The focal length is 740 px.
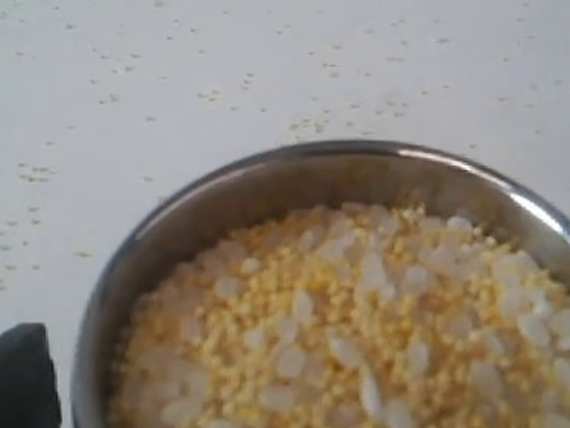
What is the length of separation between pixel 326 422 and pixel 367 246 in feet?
0.10

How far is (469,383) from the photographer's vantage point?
9.0 cm

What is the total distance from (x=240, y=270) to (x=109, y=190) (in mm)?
120

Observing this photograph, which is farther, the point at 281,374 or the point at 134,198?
the point at 134,198

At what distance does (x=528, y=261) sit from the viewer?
0.11m

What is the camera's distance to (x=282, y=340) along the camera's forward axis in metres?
0.10

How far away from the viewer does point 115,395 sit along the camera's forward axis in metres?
0.10

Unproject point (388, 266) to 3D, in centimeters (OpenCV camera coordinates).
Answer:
(1.5, 0.8, 10.7)

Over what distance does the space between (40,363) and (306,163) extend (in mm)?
49

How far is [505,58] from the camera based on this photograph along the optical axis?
268 millimetres

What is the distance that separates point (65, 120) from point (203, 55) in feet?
0.19

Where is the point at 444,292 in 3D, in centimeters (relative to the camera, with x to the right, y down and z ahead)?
(2.2, 1.1, 10.3)

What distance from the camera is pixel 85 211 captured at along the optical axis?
0.21 meters

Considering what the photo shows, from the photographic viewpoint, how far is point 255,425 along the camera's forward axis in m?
0.09

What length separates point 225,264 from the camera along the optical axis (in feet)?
0.36

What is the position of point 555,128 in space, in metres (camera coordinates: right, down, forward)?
(0.087, -0.028, 0.237)

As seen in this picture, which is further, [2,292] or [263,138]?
[263,138]

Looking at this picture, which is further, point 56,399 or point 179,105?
point 179,105

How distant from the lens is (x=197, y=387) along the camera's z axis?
0.09m

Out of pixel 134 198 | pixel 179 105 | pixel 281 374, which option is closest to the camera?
pixel 281 374

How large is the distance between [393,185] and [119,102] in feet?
0.51

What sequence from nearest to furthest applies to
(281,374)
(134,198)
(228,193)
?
1. (281,374)
2. (228,193)
3. (134,198)

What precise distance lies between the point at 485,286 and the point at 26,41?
230mm
